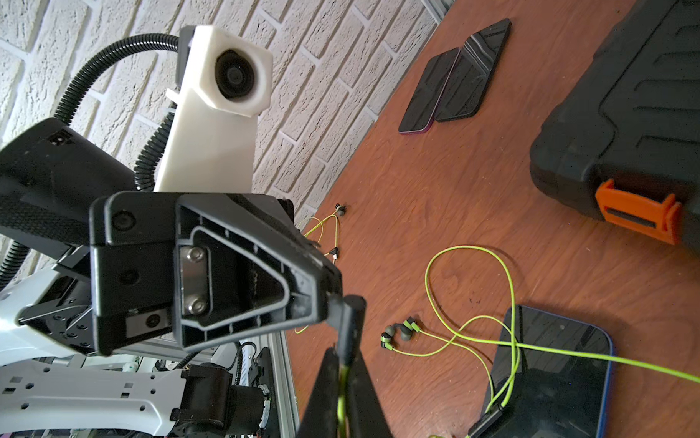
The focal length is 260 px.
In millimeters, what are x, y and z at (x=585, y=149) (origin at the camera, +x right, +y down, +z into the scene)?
(151, -42, 170)

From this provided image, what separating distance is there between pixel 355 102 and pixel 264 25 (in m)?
0.227

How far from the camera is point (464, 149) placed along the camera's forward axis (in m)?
0.338

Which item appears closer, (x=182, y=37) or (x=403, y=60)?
(x=182, y=37)

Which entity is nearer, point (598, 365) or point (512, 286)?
point (598, 365)

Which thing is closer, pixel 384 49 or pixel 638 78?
pixel 638 78

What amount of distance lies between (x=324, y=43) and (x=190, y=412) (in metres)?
0.635

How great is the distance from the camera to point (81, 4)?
38.2cm

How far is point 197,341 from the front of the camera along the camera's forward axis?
0.114m

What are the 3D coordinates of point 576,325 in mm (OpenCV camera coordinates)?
(160, 70, 189)

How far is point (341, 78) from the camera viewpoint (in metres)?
0.566

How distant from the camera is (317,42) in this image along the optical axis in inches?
20.72

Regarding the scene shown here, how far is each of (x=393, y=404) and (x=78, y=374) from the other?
389 millimetres

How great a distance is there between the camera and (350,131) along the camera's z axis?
61.3cm

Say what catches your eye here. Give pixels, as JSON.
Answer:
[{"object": "plug", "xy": [348, 319]}]

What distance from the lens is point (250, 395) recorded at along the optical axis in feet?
1.382

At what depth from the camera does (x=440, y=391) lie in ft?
0.826

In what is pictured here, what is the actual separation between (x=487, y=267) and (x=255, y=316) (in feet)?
0.779
